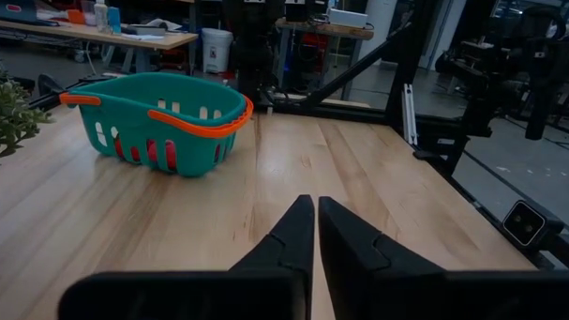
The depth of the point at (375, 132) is 27.9 in.
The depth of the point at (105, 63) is 131.8 in.
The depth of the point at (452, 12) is 184.7 in.
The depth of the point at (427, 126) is 30.6 in.
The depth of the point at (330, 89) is 28.9 in.
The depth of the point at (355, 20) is 95.6 in.
